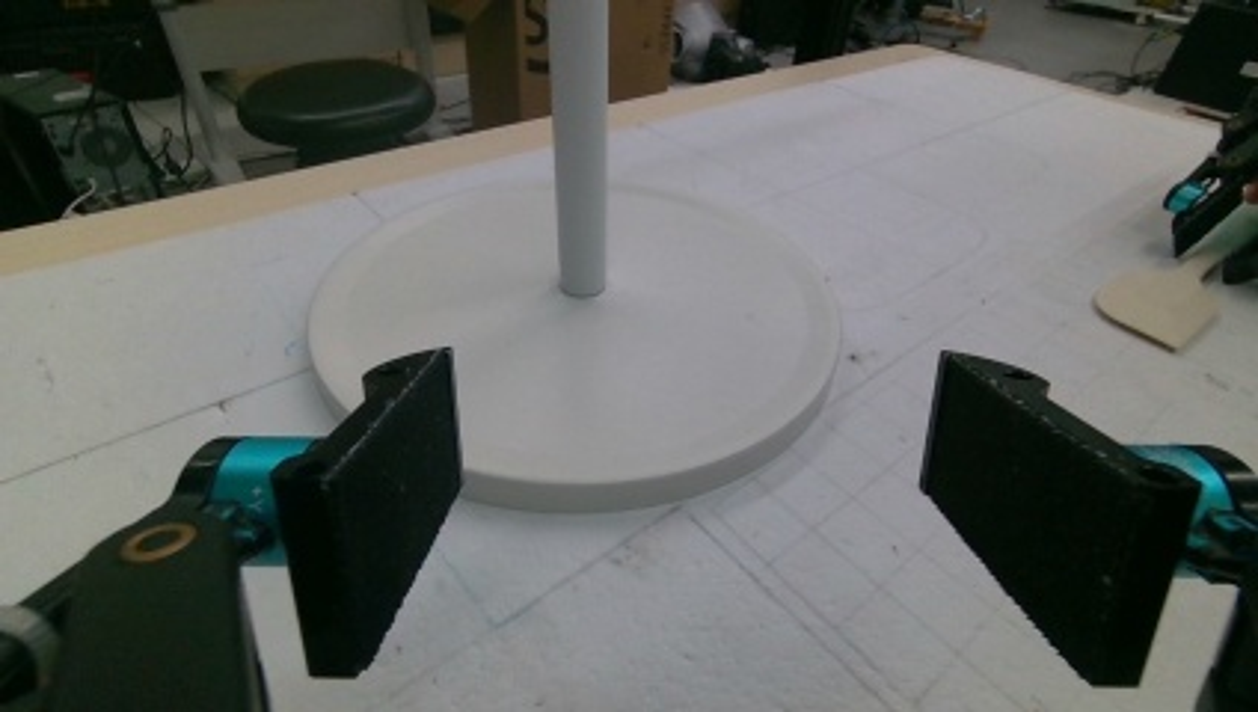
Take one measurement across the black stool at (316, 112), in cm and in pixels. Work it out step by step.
Physical size ~ 31.2 cm
Edge pixels: (244, 128), (432, 88)
Size in the image = sqrt((432 - 244)**2 + (128 - 88)**2) = 192 px
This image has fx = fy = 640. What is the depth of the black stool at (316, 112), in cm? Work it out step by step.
Depth = focal length * physical size / size in the image = 640 * 31.2 / 192 = 104.0 cm
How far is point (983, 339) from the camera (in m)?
0.27
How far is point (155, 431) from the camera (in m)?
0.20
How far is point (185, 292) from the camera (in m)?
0.26
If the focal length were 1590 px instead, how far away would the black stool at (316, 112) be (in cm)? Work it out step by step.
Depth = focal length * physical size / size in the image = 1590 * 31.2 / 192 = 258.4 cm
